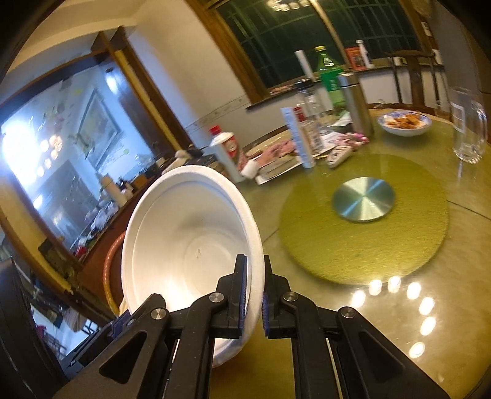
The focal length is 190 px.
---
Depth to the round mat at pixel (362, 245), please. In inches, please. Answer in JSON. {"answer_in": 9.3}
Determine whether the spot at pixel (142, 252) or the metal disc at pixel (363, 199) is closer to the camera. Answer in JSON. {"answer": "spot at pixel (142, 252)"}
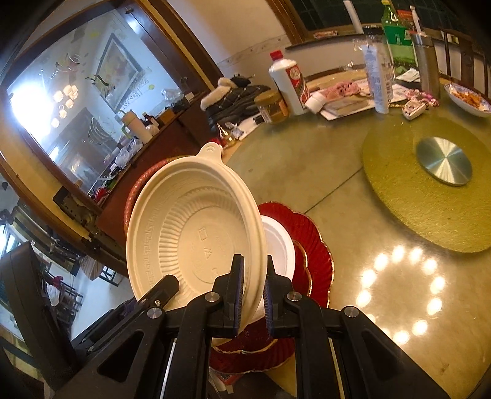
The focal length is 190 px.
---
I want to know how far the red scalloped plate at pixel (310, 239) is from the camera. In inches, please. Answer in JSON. {"answer_in": 7.2}
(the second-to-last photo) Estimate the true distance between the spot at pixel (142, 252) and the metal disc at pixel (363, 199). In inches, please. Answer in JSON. {"answer_in": 13.3}
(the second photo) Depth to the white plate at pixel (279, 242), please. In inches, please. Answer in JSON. {"answer_in": 7.7}
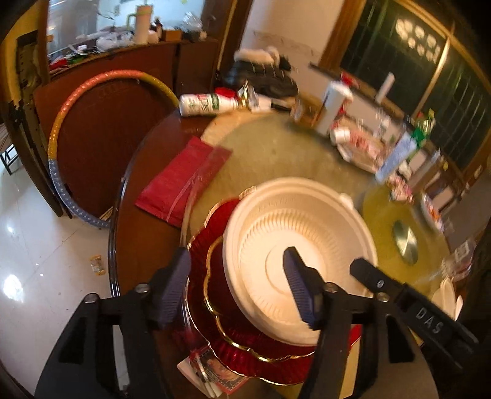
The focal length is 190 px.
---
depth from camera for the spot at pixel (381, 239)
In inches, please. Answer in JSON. {"answer_in": 11.5}
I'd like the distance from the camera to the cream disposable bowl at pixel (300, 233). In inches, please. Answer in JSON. {"answer_in": 7.4}
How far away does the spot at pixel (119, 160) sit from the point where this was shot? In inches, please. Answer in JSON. {"answer_in": 37.5}
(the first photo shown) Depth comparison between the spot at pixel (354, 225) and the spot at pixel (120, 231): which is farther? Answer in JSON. {"answer": "spot at pixel (120, 231)"}
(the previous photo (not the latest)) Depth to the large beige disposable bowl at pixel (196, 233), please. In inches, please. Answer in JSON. {"answer_in": 6.9}
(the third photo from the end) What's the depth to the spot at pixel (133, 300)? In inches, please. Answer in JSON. {"answer_in": 5.5}
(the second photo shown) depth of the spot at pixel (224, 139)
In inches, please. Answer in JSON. {"answer_in": 21.8}
